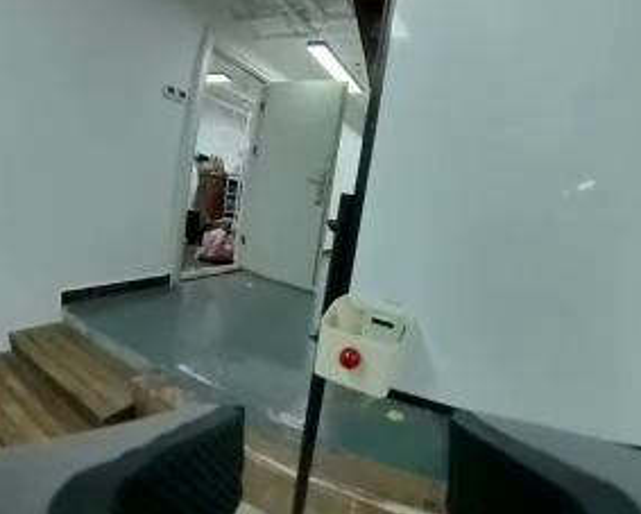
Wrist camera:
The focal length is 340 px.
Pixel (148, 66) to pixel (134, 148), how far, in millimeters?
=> 582
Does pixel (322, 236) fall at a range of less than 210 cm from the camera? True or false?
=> False.
